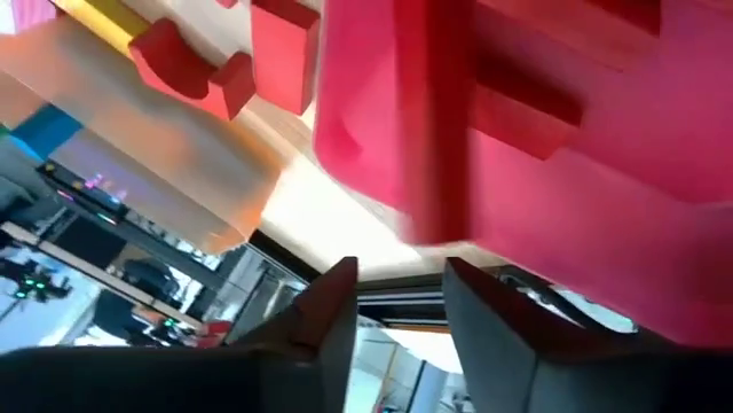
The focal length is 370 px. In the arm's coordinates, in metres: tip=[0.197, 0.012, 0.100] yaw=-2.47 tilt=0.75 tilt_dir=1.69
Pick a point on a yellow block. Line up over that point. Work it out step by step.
Yellow block: pixel (116, 23)
Going straight down, the gripper lands at: (485, 101)
Gap right in the image ≈ -0.214 m
Gap up in the image ≈ -0.012 m (measured in the arm's xy plane; from this camera angle, the point appears above the landing spot)
Image right, in the arm's axes = (cos(yaw), sin(yaw)) = (cos(-2.47), sin(-2.47)) = (-0.783, -0.622)
Image up, in the arm's axes = (-sin(yaw), cos(yaw)) = (0.622, -0.783)
Move = gap right · image right + gap up · image up = -0.214 · (-0.783, -0.622) + (-0.012) · (0.622, -0.783) = (0.160, 0.143) m
Target = tip + move = (0.197, 0.012) + (0.160, 0.143) = (0.357, 0.155) m
Length of the move = √(0.160² + 0.143²) = 0.215 m
Lined up to begin with (within 0.02 m)? 0.215 ≥ 0.02, so no
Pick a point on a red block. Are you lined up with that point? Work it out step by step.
Red block: pixel (218, 90)
Going straight down, the gripper lands at: (485, 101)
Gap right in the image ≈ -0.140 m
Gap up in the image ≈ -0.030 m (measured in the arm's xy plane; from this camera angle, the point appears above the landing spot)
Image right, in the arm's axes = (cos(yaw), sin(yaw)) = (cos(-2.47), sin(-2.47)) = (-0.783, -0.622)
Image up, in the arm's axes = (-sin(yaw), cos(yaw)) = (0.622, -0.783)
Move = gap right · image right + gap up · image up = -0.140 · (-0.783, -0.622) + (-0.030) · (0.622, -0.783) = (0.091, 0.111) m
Target = tip + move = (0.197, 0.012) + (0.091, 0.111) = (0.288, 0.123) m
Length of the move = √(0.091² + 0.111²) = 0.144 m
Lined up (within 0.02 m)? 0.144 ≥ 0.02, so no
